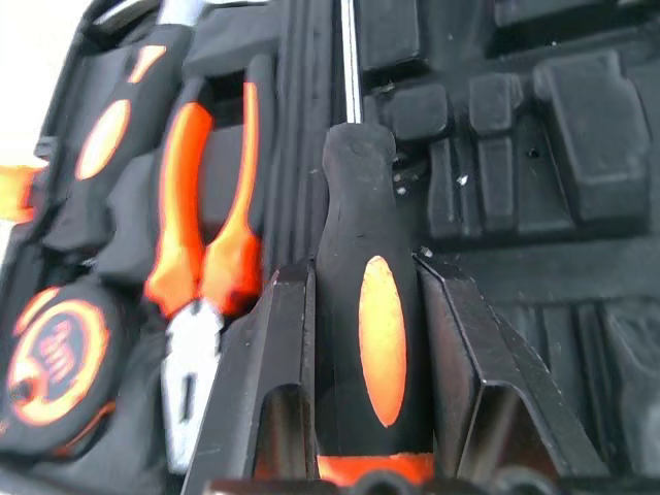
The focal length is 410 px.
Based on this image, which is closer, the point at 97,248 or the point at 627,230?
the point at 627,230

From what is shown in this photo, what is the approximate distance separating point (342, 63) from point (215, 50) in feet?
0.211

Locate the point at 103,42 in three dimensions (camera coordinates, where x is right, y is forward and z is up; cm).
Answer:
(-12.2, 21.6, 11.1)

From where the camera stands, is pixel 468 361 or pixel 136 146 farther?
pixel 136 146

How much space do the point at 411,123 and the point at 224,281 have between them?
0.078 metres

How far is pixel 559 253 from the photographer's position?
114 millimetres

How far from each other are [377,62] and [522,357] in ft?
0.409

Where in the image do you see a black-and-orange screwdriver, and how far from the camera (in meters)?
(381, 329), 0.074 meters

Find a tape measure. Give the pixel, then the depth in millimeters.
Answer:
(58, 351), 150 millimeters

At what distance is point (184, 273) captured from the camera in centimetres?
13.9

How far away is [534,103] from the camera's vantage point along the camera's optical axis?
119 mm

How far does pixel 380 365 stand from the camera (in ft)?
0.236

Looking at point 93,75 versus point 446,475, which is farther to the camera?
point 93,75

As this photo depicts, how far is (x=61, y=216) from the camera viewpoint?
0.175 m

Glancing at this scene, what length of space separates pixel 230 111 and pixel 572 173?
0.133m

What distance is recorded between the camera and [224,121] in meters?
0.174

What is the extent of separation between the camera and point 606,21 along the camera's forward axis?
0.128 metres

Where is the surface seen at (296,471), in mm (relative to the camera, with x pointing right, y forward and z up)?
(-5, 60, -33)

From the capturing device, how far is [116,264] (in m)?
0.158
